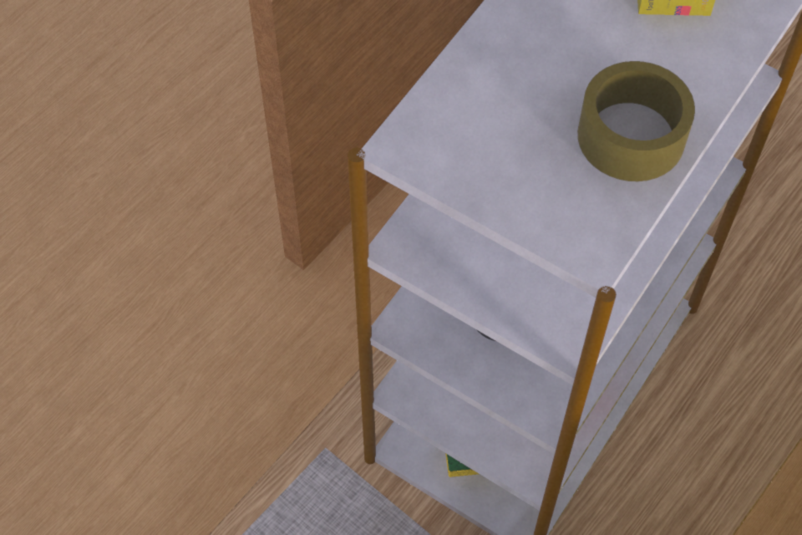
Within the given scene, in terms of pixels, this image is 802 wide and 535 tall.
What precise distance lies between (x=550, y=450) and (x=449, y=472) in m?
0.357

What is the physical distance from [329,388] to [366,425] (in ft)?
3.806

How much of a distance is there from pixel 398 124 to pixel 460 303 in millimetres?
207

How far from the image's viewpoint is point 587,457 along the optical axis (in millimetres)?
1829

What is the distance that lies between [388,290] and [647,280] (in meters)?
1.666

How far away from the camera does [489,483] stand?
181.0cm

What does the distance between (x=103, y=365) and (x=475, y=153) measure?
1855mm

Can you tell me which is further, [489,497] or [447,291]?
[489,497]

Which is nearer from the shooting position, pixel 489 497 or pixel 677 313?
pixel 489 497

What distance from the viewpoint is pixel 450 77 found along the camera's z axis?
49.69 inches

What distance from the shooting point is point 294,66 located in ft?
8.008

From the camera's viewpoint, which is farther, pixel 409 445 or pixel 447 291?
pixel 409 445

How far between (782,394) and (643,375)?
0.196 meters

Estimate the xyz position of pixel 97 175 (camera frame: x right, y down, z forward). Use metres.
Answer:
(-0.705, -0.212, 3.150)

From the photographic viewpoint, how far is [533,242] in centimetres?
117.3

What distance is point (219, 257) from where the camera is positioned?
3.041 meters

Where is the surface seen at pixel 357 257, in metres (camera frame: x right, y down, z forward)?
(-0.044, -0.010, 1.362)

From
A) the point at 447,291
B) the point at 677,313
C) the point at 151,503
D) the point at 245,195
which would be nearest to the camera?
the point at 447,291

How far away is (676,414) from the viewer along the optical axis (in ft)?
6.160

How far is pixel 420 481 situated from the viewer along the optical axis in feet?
5.941

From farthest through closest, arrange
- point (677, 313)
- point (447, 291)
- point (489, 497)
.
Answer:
1. point (677, 313)
2. point (489, 497)
3. point (447, 291)

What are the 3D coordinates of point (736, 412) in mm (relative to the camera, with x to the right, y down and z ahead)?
(465, 201, 1879)

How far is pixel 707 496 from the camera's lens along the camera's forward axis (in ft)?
5.963
